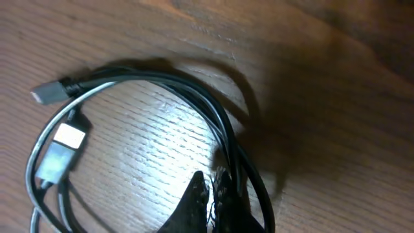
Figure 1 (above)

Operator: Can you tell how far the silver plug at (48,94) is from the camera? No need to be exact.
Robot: Approximately 109mm
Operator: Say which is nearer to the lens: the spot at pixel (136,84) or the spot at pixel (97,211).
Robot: The spot at pixel (136,84)
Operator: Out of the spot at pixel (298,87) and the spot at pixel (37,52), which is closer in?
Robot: The spot at pixel (298,87)
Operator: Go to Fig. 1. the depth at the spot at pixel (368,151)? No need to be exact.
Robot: Approximately 85mm
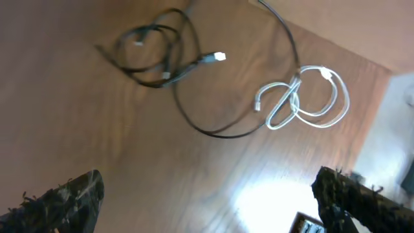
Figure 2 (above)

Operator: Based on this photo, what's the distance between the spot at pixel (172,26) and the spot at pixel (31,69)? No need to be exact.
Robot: Approximately 289mm
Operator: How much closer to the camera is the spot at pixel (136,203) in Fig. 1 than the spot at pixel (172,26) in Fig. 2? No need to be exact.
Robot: 295mm
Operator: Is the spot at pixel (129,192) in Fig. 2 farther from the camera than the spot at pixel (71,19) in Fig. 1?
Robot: Yes
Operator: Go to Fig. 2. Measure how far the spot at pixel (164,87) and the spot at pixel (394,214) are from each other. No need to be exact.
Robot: Approximately 391mm
